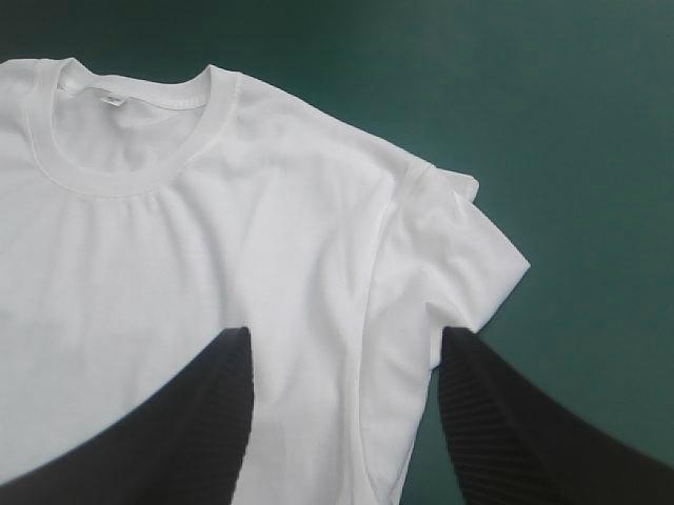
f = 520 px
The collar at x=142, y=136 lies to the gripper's left.
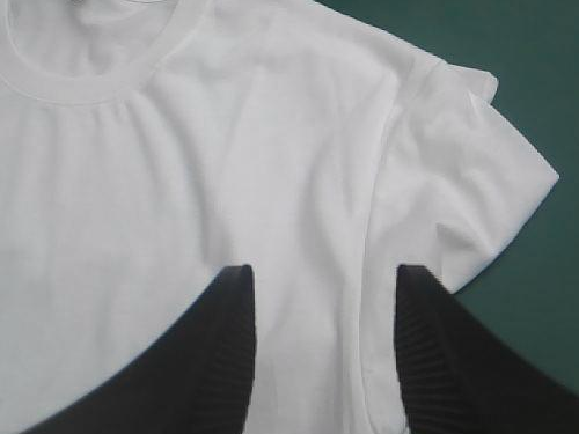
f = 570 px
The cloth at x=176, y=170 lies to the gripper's left.
